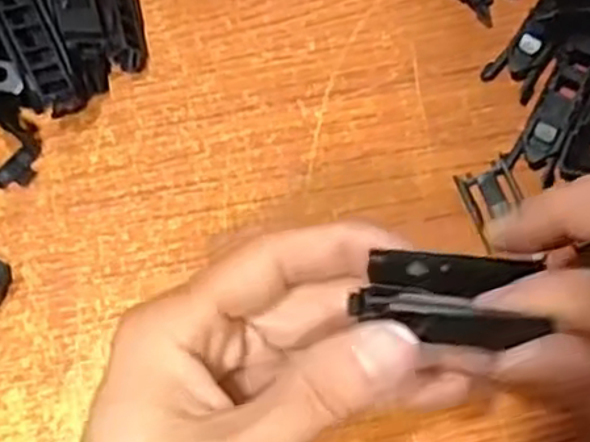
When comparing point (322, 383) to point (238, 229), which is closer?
point (322, 383)

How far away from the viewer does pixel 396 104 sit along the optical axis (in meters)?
0.34

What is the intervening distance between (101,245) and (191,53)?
0.08 metres

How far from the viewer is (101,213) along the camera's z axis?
0.33m

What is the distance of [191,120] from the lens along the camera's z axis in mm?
344

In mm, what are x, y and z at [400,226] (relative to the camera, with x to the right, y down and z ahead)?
(39, 2, 323)

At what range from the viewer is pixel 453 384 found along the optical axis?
0.775 ft

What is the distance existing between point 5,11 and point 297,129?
0.11 meters

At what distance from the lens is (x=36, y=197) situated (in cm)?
33.8

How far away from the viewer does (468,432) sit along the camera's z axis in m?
0.30

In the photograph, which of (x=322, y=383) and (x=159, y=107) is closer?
(x=322, y=383)

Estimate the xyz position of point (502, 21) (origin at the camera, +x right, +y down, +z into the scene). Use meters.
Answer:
(0.083, -0.079, 0.348)

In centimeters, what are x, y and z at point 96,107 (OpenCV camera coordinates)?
(-7.6, -4.4, 34.7)

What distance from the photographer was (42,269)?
329mm

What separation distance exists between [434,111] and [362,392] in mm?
159

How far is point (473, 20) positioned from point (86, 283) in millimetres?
181

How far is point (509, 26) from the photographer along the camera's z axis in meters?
0.35

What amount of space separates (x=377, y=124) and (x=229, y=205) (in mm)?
65

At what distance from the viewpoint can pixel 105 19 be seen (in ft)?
1.12

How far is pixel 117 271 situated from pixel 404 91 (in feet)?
0.42
